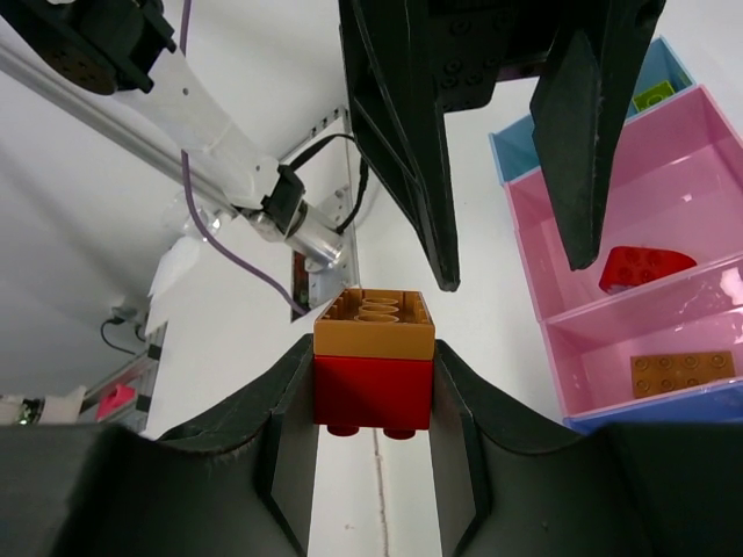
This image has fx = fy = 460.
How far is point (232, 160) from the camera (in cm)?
49.9
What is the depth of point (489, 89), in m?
0.187
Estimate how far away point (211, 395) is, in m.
0.721
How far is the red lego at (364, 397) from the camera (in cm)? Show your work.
Physical span ≈ 3.1 cm
Edges: (314, 395), (430, 400)
Span in pixels = √((430 - 314)² + (400 - 395)²) = 116 px
Depth = focal length · physical span / span in pixels = 460 · 3.1 / 116 = 12.3 cm
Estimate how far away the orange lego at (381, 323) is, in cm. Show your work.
Physical span ≈ 3.0 cm
Edges: (317, 321), (433, 326)
Span in pixels = √((433 - 317)² + (326 - 321)²) = 116 px
Depth = focal length · physical span / span in pixels = 460 · 3.0 / 116 = 11.9 cm
